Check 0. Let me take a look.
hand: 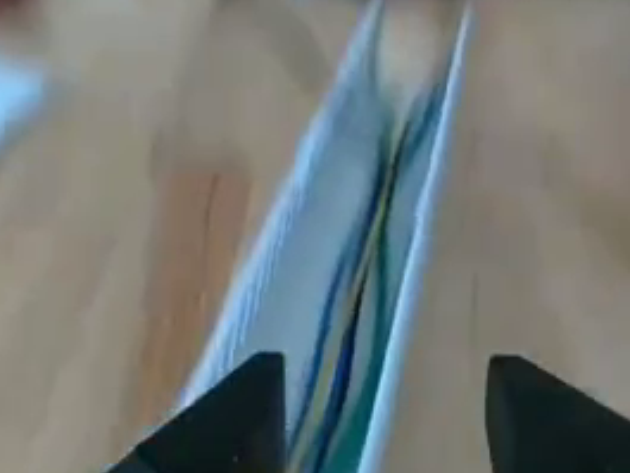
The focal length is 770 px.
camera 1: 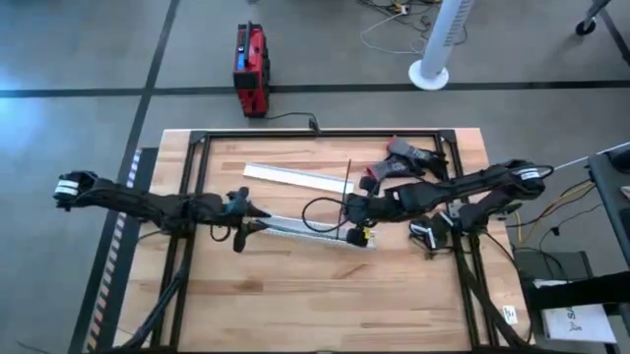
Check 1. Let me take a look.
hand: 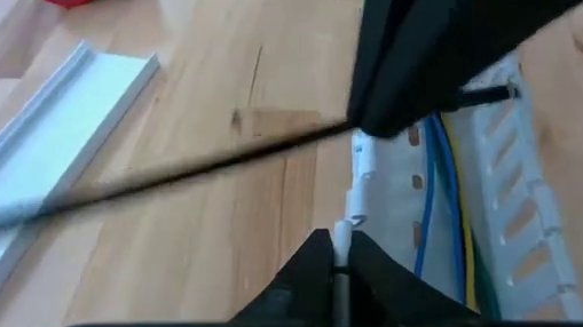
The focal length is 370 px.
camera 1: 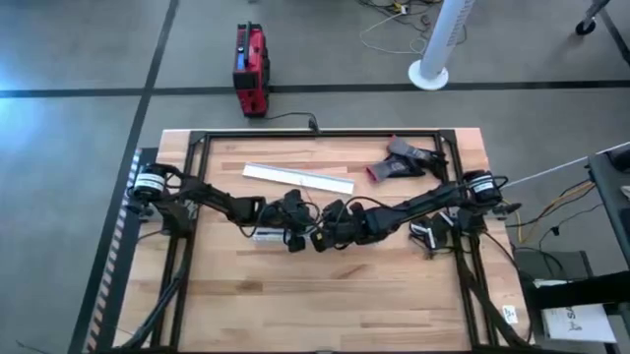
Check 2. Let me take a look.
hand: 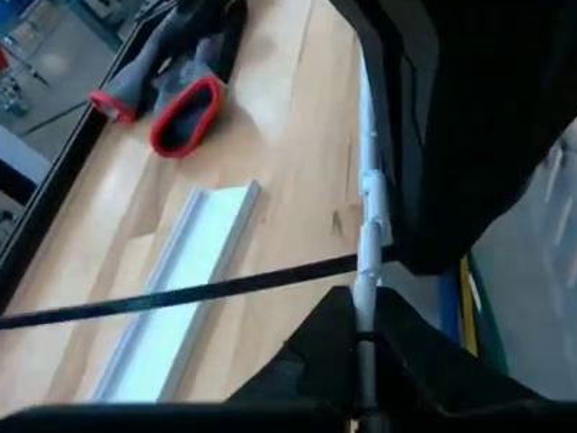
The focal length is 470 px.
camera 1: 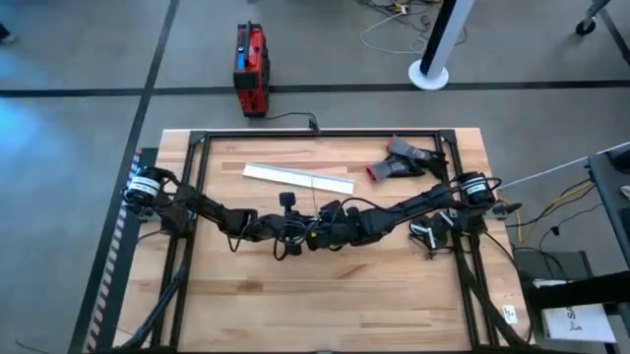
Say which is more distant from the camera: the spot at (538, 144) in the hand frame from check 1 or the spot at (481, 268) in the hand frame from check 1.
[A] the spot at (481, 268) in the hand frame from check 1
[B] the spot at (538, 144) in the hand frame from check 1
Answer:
B
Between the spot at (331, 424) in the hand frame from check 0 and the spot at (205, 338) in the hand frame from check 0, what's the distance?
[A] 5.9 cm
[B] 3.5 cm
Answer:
A
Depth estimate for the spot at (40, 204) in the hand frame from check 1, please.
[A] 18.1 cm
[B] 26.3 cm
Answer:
A
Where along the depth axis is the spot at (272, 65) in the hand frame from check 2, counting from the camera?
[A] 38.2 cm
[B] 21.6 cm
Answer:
A
